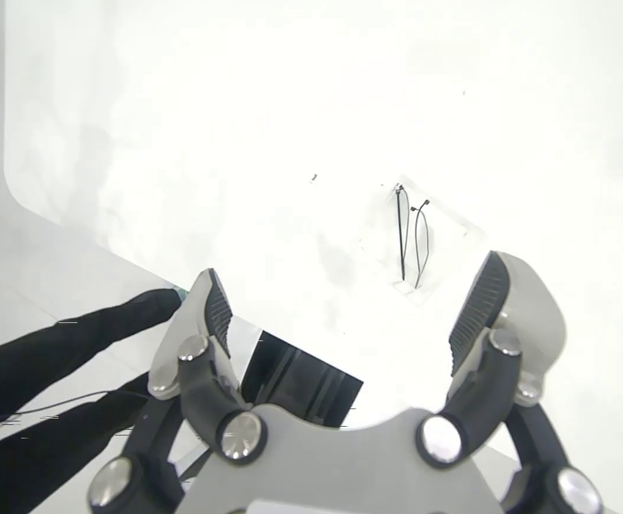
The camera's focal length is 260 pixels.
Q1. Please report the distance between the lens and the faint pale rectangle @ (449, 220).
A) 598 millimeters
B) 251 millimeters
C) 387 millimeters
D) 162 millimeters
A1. B)

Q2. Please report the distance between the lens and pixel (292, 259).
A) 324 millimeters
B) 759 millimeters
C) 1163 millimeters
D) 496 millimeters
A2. A)

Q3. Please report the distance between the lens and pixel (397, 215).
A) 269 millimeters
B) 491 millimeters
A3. A)

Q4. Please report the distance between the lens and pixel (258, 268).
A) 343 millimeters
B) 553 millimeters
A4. A)

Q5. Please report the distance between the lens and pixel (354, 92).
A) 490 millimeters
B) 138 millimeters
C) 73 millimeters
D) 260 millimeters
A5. D)

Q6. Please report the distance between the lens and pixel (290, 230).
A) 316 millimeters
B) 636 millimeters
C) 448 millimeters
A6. A)

